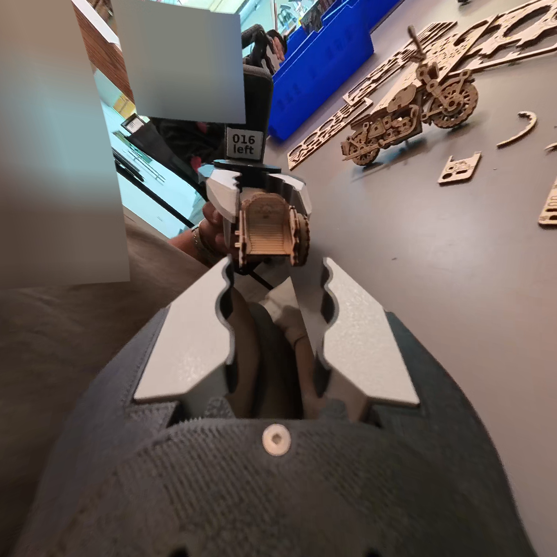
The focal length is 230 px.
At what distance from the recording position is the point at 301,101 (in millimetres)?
541

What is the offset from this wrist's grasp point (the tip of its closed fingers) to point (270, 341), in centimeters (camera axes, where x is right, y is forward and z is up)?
(-0.9, 10.0, -8.3)

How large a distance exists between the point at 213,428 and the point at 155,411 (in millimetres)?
18

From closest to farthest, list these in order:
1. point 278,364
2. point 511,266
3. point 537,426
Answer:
point 537,426 → point 511,266 → point 278,364

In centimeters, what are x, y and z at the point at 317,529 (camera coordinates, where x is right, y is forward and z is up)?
(0.7, 3.9, -4.2)

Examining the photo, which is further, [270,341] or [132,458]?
[270,341]

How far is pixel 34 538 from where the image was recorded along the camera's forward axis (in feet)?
0.133

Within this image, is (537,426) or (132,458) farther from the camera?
(537,426)

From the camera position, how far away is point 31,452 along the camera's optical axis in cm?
11.9

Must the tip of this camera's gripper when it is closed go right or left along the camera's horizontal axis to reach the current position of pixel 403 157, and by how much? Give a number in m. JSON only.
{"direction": "right", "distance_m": 0.133}

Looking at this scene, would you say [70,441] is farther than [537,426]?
No

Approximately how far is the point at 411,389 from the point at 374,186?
239mm

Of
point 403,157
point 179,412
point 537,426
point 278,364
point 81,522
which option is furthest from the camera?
point 403,157

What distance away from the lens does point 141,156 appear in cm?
434.3

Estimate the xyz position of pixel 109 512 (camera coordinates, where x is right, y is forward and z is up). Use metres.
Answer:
(-0.029, 0.040, -0.040)

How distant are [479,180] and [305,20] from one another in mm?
1191

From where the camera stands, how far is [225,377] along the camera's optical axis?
71 millimetres

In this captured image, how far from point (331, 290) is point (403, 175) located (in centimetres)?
19.7

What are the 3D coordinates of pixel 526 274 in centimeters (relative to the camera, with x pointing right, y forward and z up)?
(13.2, 12.4, 0.2)

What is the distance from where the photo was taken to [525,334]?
0.367 feet

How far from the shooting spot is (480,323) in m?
0.125

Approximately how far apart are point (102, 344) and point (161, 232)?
13.188 ft

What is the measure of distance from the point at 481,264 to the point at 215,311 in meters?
0.158

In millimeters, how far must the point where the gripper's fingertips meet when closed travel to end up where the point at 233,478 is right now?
121

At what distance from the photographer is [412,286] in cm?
16.2

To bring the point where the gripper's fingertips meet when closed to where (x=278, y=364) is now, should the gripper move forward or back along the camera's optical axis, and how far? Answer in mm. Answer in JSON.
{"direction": "forward", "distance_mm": 74}

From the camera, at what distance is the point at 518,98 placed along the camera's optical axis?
7.61 inches
